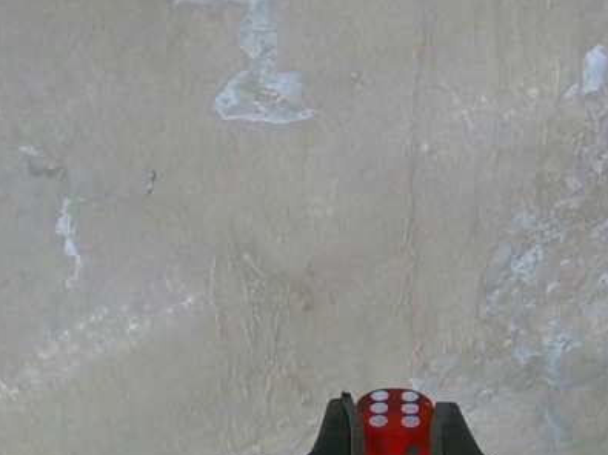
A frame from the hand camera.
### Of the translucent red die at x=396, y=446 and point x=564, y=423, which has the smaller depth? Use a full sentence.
Comparing the translucent red die at x=396, y=446 with point x=564, y=423, the nearer to the camera is the translucent red die at x=396, y=446.

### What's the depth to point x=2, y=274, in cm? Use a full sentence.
From the viewpoint of this photo, point x=2, y=274 is 24.7 centimeters away.

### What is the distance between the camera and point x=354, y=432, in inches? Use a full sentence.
The distance between the lens and point x=354, y=432 is 4.6 inches.

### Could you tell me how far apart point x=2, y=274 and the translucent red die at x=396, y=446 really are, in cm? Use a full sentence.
The straight-line distance between point x=2, y=274 and the translucent red die at x=396, y=446 is 16.8 centimeters.

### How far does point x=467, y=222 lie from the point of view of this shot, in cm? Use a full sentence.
The distance between the lens and point x=467, y=222 is 22.6 centimeters.

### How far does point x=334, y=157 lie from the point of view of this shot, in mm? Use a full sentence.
The z-distance from the camera to point x=334, y=157 is 231 millimeters.

